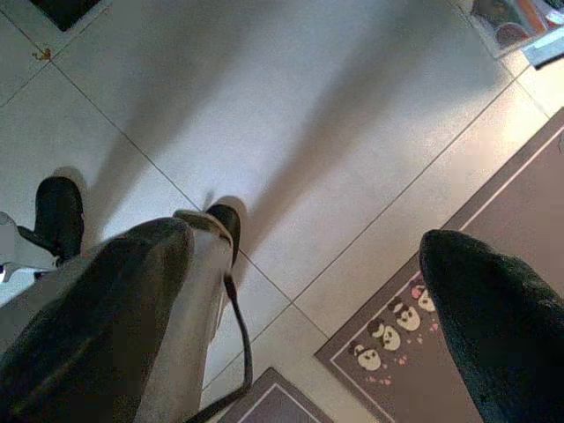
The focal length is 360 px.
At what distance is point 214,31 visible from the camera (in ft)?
1.957

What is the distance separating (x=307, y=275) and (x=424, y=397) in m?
0.312

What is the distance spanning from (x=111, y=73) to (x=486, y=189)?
0.677 meters

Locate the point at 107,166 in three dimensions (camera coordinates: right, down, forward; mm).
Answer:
(-295, -69, 600)

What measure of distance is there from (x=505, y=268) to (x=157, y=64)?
2.077ft

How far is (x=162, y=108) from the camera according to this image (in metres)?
0.599

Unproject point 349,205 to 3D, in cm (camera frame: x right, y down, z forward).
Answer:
(11.8, -0.3, 63.1)

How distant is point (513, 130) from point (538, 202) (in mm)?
137

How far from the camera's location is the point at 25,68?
58.2 cm

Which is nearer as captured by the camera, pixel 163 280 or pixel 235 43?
pixel 163 280

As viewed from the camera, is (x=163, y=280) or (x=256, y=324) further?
(x=256, y=324)

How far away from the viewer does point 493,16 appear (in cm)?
50.5

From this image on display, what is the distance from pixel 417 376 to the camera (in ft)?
2.134

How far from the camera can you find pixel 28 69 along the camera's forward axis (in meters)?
0.583

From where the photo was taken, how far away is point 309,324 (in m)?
0.644

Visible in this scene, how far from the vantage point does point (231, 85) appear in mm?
602

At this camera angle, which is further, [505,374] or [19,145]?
[19,145]

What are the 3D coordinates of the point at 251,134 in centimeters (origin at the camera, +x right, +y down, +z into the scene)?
(-5.2, -12.5, 61.0)

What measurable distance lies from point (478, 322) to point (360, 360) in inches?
25.05

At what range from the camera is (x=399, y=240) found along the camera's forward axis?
2.092 ft

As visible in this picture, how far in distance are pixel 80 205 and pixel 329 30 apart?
51.4 cm
